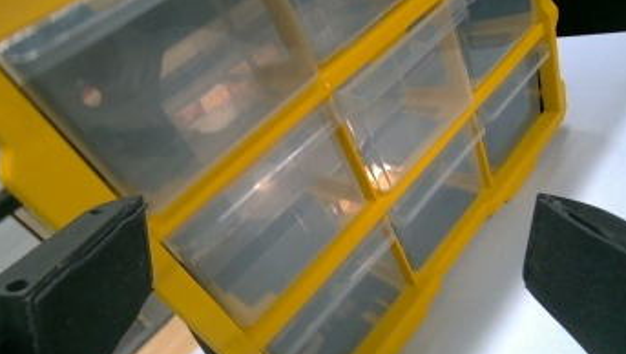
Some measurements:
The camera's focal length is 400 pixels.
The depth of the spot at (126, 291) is 78 mm.
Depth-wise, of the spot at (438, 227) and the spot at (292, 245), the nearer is the spot at (292, 245).
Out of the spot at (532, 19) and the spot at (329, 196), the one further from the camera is the spot at (532, 19).
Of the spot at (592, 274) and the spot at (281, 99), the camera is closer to the spot at (592, 274).
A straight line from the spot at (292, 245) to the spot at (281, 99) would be 86 mm long.
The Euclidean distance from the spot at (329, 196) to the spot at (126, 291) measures 173 mm.
